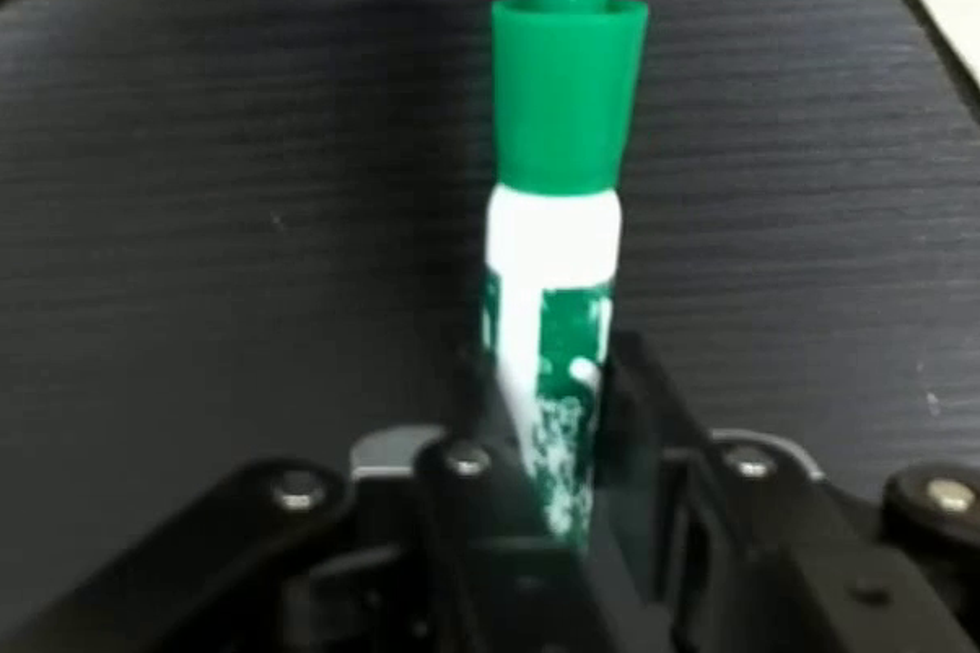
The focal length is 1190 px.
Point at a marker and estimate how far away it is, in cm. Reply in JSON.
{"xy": [565, 28], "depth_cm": 13.1}
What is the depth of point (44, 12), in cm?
16.9
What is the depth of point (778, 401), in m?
0.192
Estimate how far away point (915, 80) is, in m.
0.174
